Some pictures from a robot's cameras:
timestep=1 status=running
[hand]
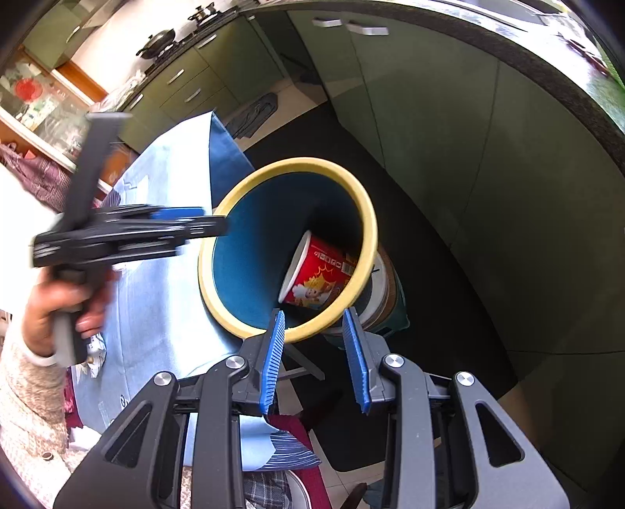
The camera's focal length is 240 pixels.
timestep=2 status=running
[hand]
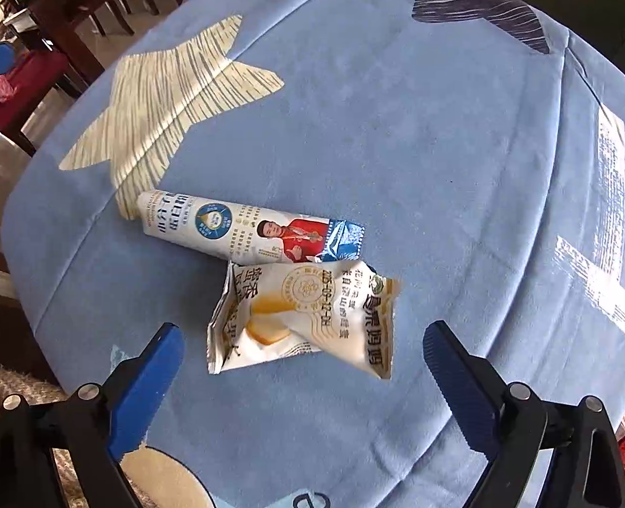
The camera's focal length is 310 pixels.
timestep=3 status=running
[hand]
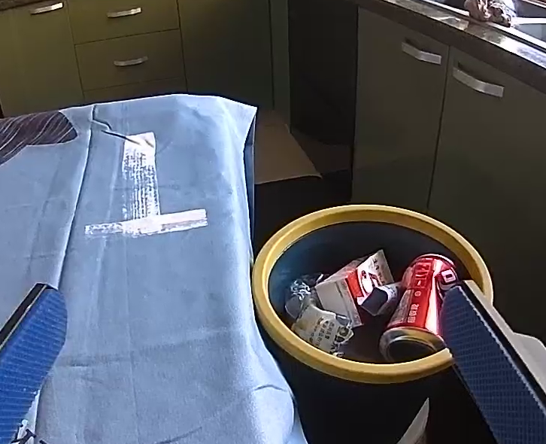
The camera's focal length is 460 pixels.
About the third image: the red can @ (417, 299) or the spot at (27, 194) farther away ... the spot at (27, 194)
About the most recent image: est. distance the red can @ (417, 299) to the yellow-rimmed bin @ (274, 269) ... 145 mm
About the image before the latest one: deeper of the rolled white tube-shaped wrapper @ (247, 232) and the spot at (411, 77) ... the spot at (411, 77)
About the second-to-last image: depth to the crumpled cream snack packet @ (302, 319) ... 123 mm
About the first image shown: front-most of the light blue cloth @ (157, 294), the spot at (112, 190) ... the light blue cloth @ (157, 294)
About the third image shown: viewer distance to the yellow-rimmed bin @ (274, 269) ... 465 mm
